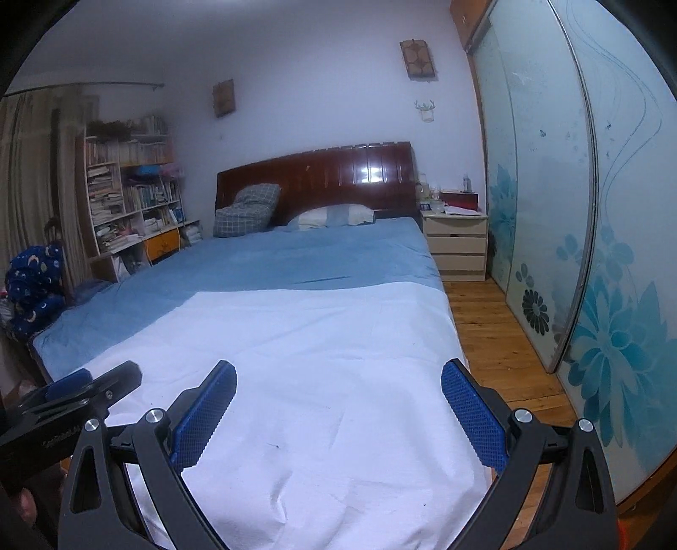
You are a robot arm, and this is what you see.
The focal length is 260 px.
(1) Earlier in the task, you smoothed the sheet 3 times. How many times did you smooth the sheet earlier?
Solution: You smoothed the sheet 3 times.
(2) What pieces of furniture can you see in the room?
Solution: Bed, bookshelf, nightstand, wardrobe
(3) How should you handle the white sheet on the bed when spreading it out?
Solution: Grip an edge and pull gently
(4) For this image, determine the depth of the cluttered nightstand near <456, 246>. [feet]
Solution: 5.6 feet
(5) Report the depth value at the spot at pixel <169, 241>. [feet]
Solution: 6.5 feet
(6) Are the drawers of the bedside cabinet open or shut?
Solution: Shut
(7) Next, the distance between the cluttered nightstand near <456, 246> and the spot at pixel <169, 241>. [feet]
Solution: 7.9 feet
